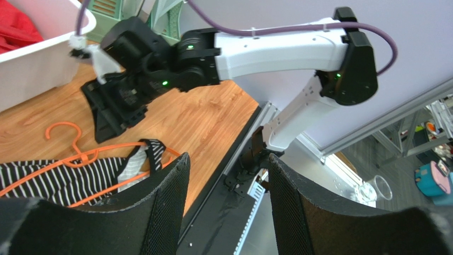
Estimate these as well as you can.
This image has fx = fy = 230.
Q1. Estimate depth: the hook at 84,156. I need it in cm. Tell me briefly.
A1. Around 44.6 cm.

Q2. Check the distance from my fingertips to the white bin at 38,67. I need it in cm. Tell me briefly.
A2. About 42.7 cm from the white bin.

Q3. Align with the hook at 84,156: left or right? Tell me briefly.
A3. Left.

